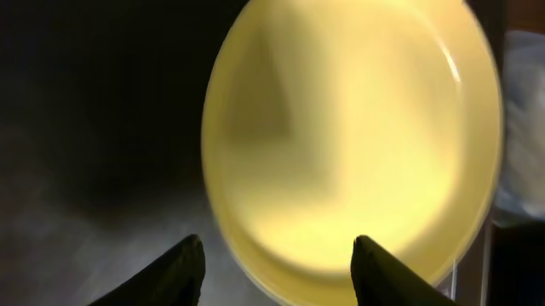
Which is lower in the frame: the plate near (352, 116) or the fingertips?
the fingertips

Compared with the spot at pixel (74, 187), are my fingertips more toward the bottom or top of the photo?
bottom

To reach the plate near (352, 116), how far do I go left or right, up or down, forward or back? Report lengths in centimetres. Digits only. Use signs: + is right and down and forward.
(4.5, -2.3, 7.8)

